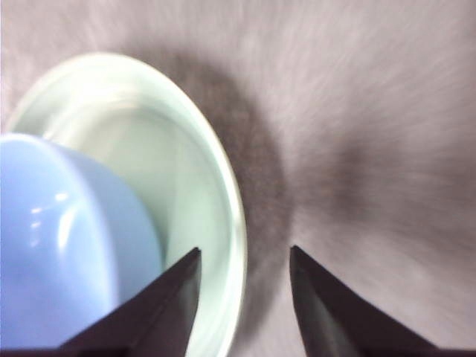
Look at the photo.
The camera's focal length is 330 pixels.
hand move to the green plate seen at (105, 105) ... Left 9.0 centimeters, up 3.7 centimeters, forward 11.4 centimeters.
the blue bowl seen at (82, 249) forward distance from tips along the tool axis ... 7.4 centimeters.
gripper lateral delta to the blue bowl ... Left 10.1 centimeters.
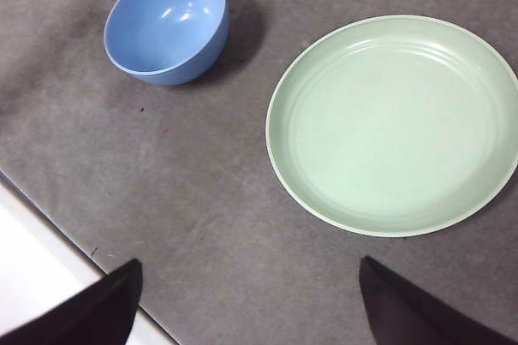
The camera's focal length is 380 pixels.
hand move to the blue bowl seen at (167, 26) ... Left 9.6 centimeters, up 7.3 centimeters, forward 37.6 centimeters.
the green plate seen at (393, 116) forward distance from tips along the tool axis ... 22.8 centimeters.
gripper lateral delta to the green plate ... Right 12.3 centimeters.
